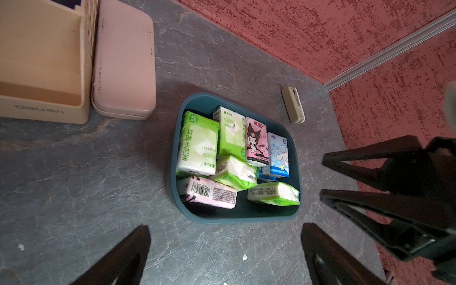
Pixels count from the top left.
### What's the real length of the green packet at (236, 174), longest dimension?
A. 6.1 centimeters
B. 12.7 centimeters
A

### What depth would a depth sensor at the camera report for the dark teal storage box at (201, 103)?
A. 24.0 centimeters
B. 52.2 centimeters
A

